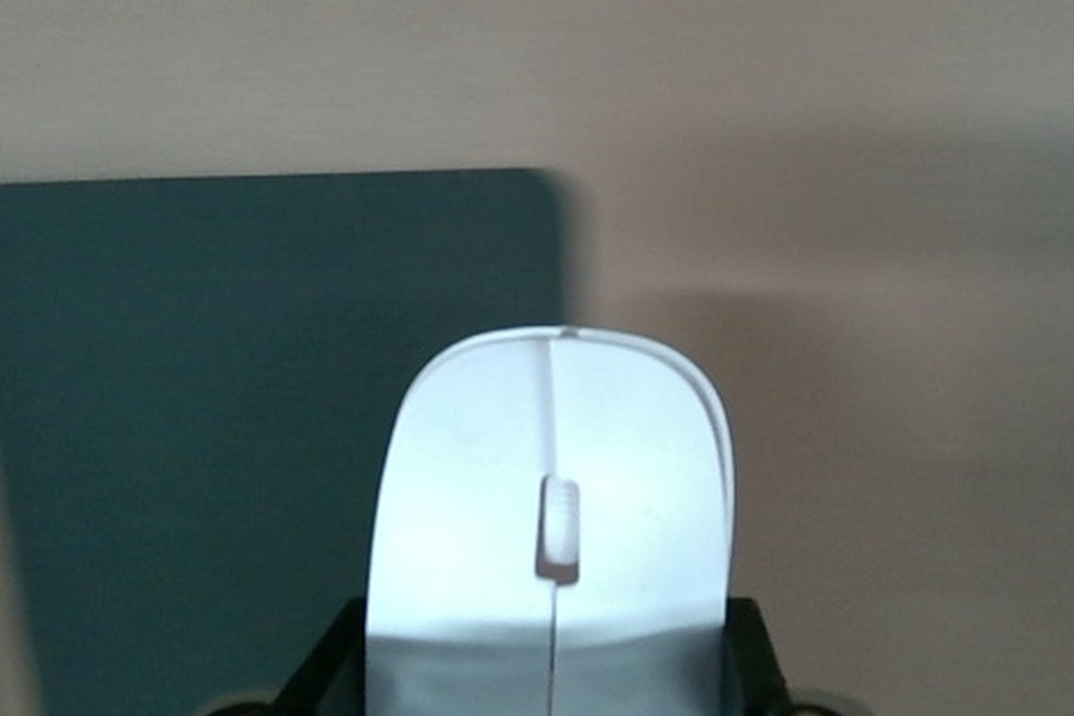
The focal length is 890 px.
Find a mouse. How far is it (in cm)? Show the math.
Position in the image: (555, 514)
Opposite edges: (368, 599), (723, 599)
Span in the image = 723 − 368 = 355 px
Real span ≈ 5.4 cm
Distance = focal length × real span / span in the image = 890 × 5.4 / 355 = 13.5 cm
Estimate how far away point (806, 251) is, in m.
0.212
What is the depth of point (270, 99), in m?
0.212
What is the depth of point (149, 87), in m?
0.213
